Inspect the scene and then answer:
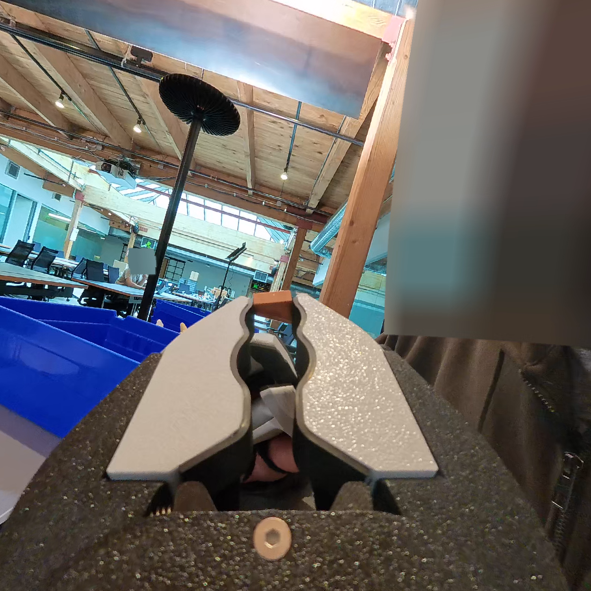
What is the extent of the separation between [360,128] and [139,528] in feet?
14.551

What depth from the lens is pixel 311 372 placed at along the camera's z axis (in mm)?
86

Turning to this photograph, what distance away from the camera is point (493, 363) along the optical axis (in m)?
0.290

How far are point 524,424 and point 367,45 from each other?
104.14 inches

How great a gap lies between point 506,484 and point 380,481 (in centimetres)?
2.4

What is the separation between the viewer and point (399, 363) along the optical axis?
0.298ft

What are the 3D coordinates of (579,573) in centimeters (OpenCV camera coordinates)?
(16.5, 16.4, 18.3)

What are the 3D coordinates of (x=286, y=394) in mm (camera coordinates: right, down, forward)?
(-6, 56, 170)

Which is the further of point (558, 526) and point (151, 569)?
point (558, 526)

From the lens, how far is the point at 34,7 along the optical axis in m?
2.018

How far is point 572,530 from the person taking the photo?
19.4 cm

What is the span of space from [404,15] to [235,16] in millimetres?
1064

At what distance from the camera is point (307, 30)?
2.208 meters

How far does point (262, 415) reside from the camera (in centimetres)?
18.9

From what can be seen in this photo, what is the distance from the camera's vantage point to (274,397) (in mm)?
163

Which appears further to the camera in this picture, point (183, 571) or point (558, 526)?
point (558, 526)

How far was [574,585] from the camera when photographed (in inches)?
7.16

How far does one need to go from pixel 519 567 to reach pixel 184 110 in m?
1.989

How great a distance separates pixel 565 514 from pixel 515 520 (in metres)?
0.220

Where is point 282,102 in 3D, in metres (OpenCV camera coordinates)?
(-0.193, -2.279, 4.052)
